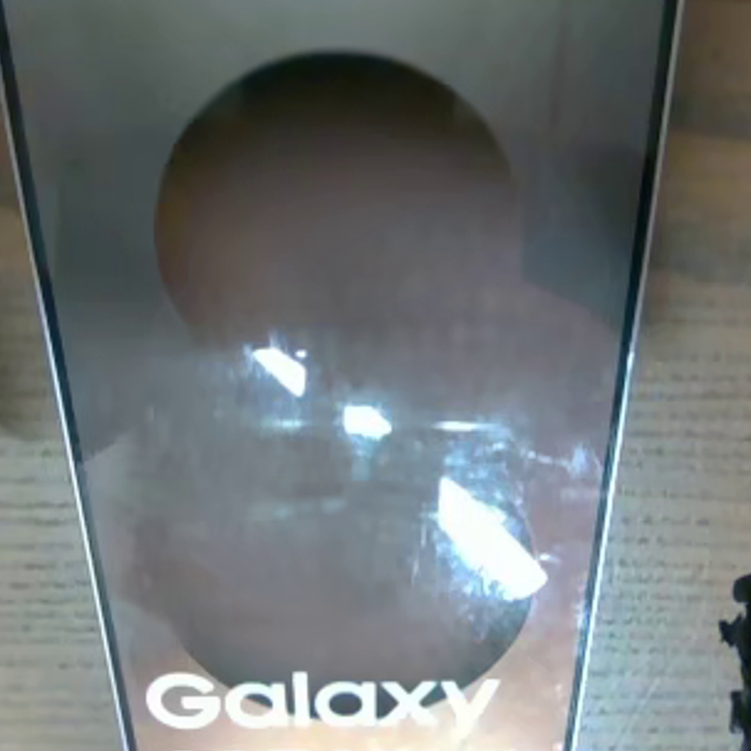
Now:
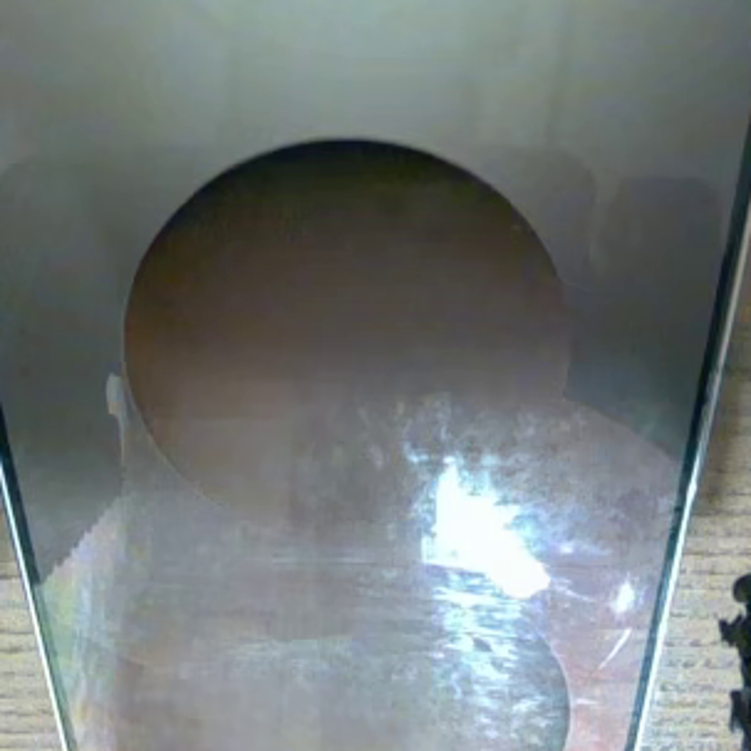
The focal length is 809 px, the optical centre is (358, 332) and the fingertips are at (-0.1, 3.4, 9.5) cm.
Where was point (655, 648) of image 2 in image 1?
[606, 509]
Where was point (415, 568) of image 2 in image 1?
[400, 432]
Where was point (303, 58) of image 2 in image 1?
out of view
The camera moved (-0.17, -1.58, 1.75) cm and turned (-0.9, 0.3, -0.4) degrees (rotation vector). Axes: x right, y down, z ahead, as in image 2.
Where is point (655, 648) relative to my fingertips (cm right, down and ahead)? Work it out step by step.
Same point in image 1: (606, 509)
Lens distortion: small
Corrected for the turn = (606, 509) rotated by (0.9, -0.3, 0.4) degrees = (599, 497)
Parallax in y = 497 - 648 = -151 px
Pixels from centre = 497 - 332 = 165 px
Depth = (focal length × move down - pixels from centre × move ahead) / parallax = (809 × (-1.58) - 165 × 1.75) / (-151) = (-1278.22 - 288.75) / (-151) = -1566.97 / (-151) = 10.4 cm
Right of the camera = (x - centre x) × depth / focal length = (655 - 358) × 10.4 / 809 = 3.8 cm
Down from the camera = (y - centre y) × depth / focal length = (648 - 332) × 10.4 / 809 = 4.1 cm
Offset = (right, down, depth) - fingertips = (3.8, 4.1, 10.4) - (-0.1, 3.4, 9.5) = (3.9, 0.7, 0.9) cm
Between the fingers? maybe
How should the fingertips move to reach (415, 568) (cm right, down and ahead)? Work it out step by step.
Same point in image 1: (400, 432)
Lens distortion: small
Corrected for the turn = (400, 432) rotated by (0.9, -0.3, 0.4) degrees = (395, 419)
Parallax in y = 419 - 568 = -149 px
Pixels from centre = 419 - 332 = 87 px
Depth = (focal length × move down - pixels from centre × move ahead) / parallax = (809 × (-1.58) - 87 × 1.75) / (-149) = (-1278.22 - 152.25) / (-149) = -1430.47 / (-149) = 9.6 cm
Right of the camera = (x - centre x) × depth / focal length = (415 - 358) × 9.6 / 809 = 0.7 cm
Down from the camera = (y - centre y) × depth / focal length = (568 - 332) × 9.6 / 809 = 2.8 cm
Offset = (right, down, depth) - fingertips = (0.7, 2.8, 9.6) - (-0.1, 3.4, 9.5) = (0.8, -0.6, 0.1) cm
Between the fingers? yes
